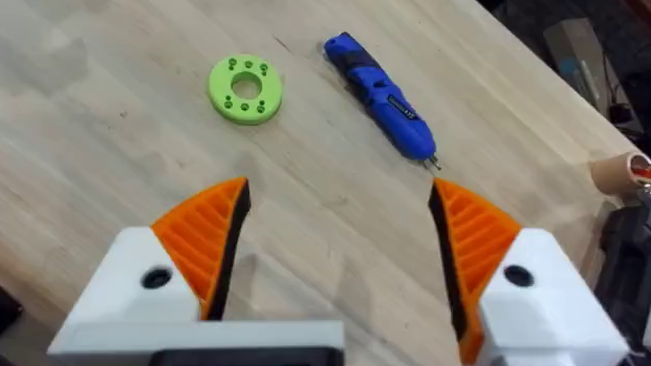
Pixel (56, 126) sits 42.1 centimetres from the camera.
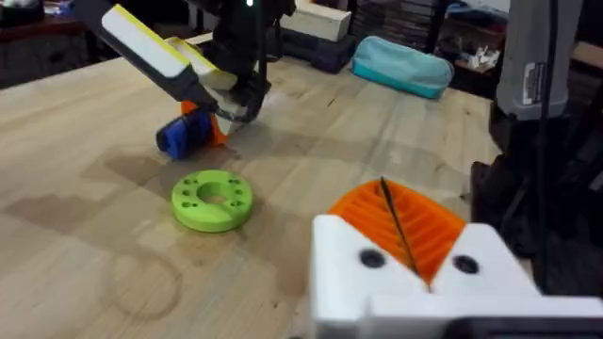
Pixel (263, 198) sits 42.1 centimetres from the camera.
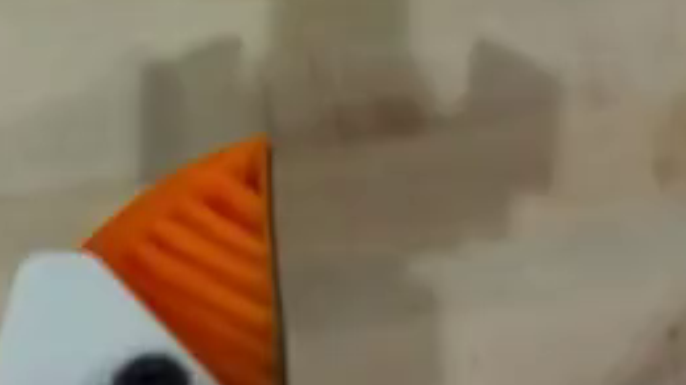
Pixel (544, 143) sits 46.5 centimetres from the camera.
